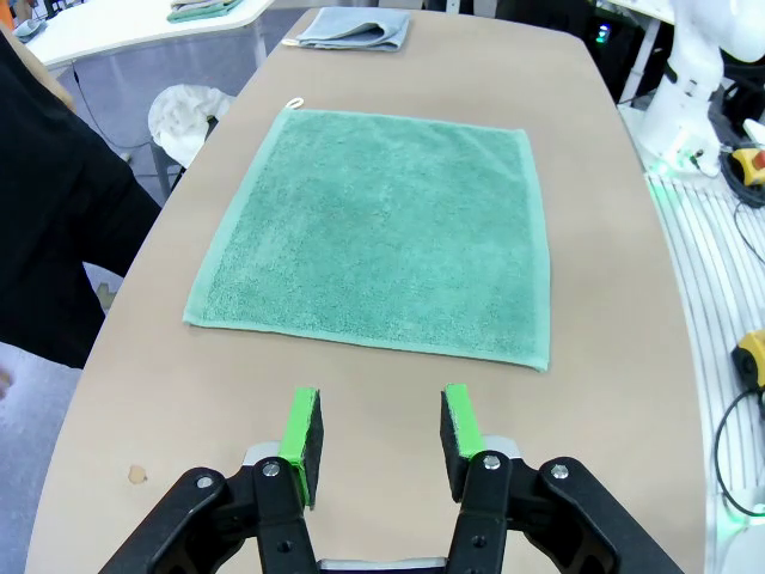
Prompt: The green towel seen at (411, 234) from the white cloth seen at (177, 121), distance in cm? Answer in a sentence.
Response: Between the green towel seen at (411, 234) and the white cloth seen at (177, 121), the distance is 120.7 centimeters.

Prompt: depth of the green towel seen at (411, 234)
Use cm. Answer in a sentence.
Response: Relative to the camera, the green towel seen at (411, 234) sits at a depth of 43.7 centimeters.

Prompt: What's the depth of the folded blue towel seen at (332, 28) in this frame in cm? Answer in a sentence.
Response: In camera coordinates, the folded blue towel seen at (332, 28) has a depth of 69.1 centimeters.

